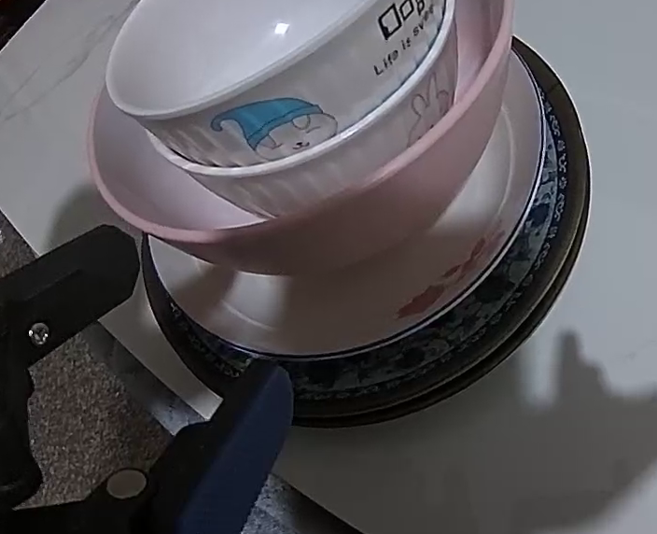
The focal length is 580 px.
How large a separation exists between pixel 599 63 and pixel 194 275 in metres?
0.211

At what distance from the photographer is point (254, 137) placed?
0.472 ft

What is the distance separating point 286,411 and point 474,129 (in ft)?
0.282

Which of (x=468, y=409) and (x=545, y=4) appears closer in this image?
(x=468, y=409)

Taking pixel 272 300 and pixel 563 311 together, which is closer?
pixel 563 311

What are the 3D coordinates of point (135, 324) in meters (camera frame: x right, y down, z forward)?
(-0.098, 0.030, 0.276)

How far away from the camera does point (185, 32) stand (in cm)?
19.9

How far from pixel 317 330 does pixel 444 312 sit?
0.051m

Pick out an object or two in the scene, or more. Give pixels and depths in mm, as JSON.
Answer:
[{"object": "blue-patterned plate", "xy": [560, 176], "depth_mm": 195}, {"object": "pink bowl", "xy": [396, 207], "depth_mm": 147}, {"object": "ribbed white bowl", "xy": [320, 172], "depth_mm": 153}, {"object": "floral plate", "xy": [458, 278], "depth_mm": 189}]

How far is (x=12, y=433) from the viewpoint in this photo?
8.0 centimetres

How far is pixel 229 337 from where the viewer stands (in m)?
0.203

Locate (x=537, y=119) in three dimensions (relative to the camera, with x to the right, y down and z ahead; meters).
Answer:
(0.074, -0.053, 0.192)

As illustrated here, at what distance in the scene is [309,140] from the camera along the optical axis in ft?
0.482

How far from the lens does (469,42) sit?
0.171 metres

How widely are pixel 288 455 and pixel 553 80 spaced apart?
184mm

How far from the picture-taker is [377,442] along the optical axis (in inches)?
8.14

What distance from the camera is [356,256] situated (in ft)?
0.527
